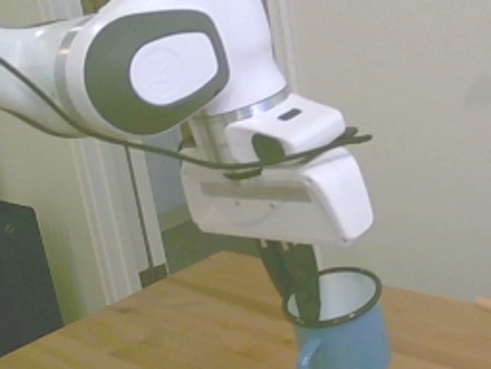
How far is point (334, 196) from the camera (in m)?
0.574
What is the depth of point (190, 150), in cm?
70.4
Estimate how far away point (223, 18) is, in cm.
56.9
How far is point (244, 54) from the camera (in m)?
0.583
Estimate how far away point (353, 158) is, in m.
0.594
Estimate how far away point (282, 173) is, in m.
0.595
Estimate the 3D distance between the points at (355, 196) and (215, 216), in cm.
16.6
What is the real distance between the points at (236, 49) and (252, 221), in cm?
16.1
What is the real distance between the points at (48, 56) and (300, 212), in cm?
22.3
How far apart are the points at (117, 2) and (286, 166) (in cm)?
17.1
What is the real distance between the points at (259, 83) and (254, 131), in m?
0.040
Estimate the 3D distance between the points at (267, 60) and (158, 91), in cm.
10.8
